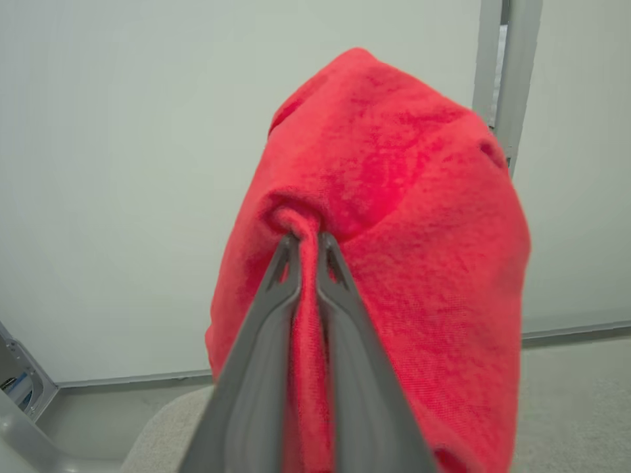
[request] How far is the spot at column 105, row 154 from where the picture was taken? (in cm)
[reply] ~48.9 centimetres.
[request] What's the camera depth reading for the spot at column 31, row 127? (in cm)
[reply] ~46.2 centimetres.
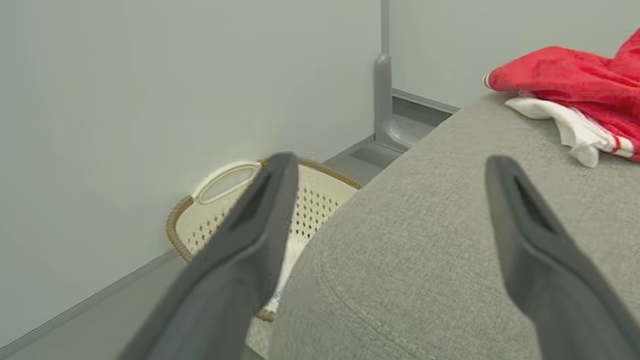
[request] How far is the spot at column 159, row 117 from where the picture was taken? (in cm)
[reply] ~59.7 centimetres.
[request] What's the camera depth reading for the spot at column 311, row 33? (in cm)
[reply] ~72.1 centimetres.
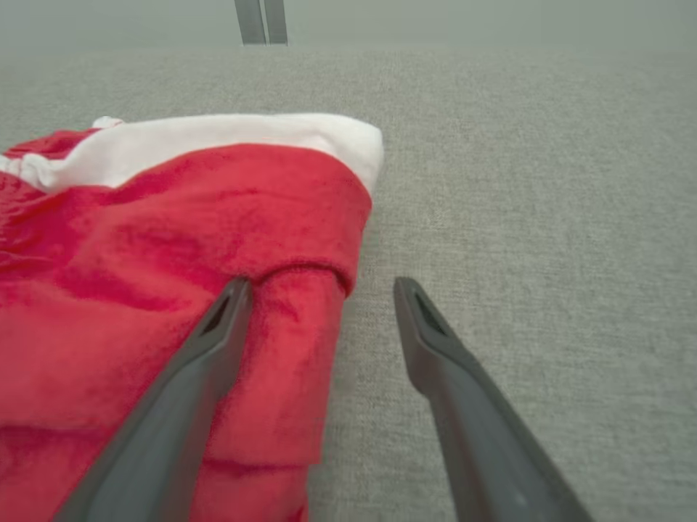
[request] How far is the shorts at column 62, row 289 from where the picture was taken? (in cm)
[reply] ~9.5 centimetres.
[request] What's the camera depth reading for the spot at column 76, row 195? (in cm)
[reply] ~10.8 centimetres.
